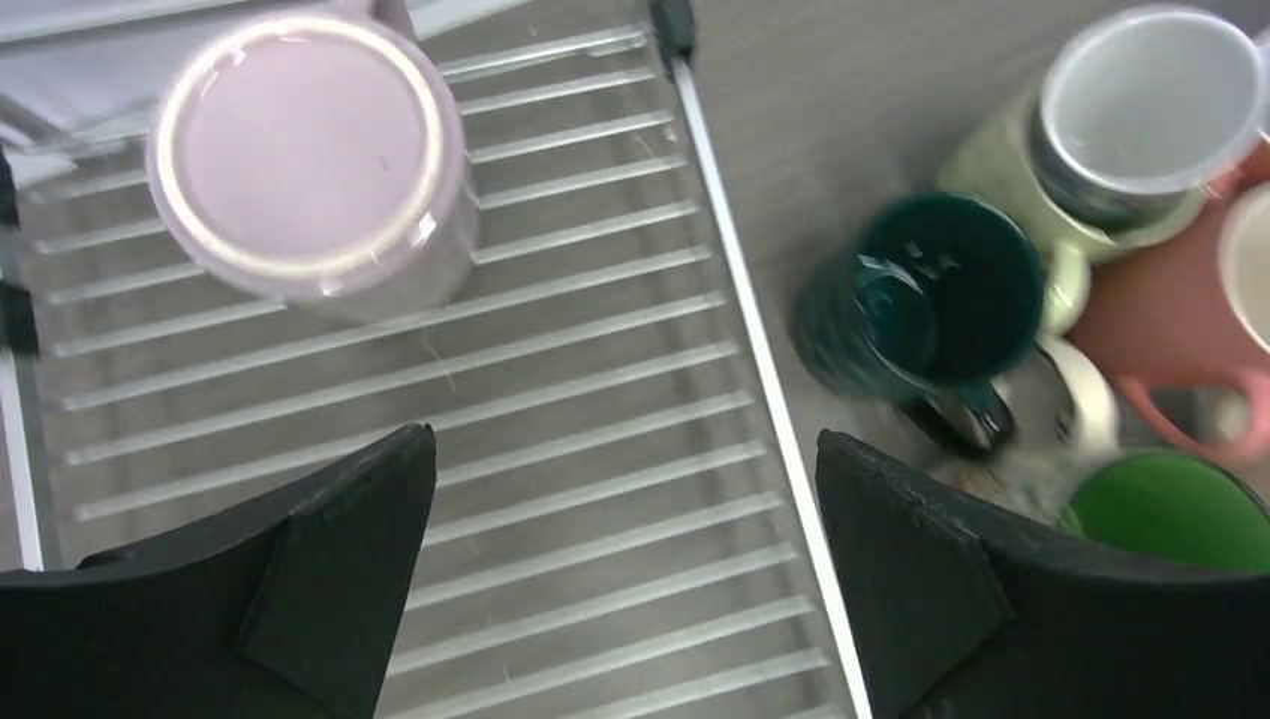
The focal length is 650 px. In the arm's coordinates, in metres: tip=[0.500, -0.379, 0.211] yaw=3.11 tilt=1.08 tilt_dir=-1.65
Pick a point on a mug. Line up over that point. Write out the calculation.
Mug: pixel (914, 321)
Where the gripper would land: (595, 472)
Gap right in the image ≈ 0.170 m
Gap up in the image ≈ 0.079 m
Image right, in the arm's axes = (cos(yaw), sin(yaw)) = (cos(3.11), sin(3.11)) = (-1.000, 0.032)
Image up, in the arm's axes = (-sin(yaw), cos(yaw)) = (-0.032, -1.000)
Move = gap right × image right + gap up × image up = 0.170 × (-1.000, 0.032) + 0.079 × (-0.032, -1.000) = (-0.173, -0.074) m
Goal = tip + move = (0.500, -0.379) + (-0.173, -0.074) = (0.327, -0.453) m
Length of the move = √((-0.173)² + (-0.074)²) = 0.188 m
Lined up already (within 0.02 m)? 0.188 ≥ 0.02, so no
